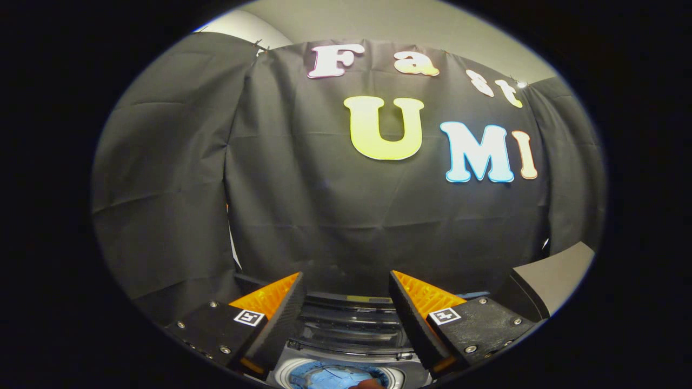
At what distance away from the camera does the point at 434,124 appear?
61.2 centimetres

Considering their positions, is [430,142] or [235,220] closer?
[235,220]

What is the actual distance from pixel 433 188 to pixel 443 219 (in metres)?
0.147

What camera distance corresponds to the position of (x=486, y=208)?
596 mm

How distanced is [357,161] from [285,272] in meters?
0.570

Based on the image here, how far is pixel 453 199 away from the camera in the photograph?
2.050 ft

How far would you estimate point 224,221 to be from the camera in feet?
1.714

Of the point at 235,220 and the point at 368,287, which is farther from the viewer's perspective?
the point at 368,287

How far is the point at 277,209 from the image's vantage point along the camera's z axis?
610 millimetres

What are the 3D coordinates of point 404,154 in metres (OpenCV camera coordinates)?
(0.200, -0.205, 0.629)

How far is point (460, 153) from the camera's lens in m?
0.606

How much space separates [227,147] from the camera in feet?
1.744

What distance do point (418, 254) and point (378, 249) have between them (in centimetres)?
17.1

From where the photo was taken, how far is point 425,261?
0.645 m

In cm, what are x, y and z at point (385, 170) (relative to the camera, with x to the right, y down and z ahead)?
(12.5, -13.1, 63.7)

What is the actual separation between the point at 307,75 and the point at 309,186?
0.586 m
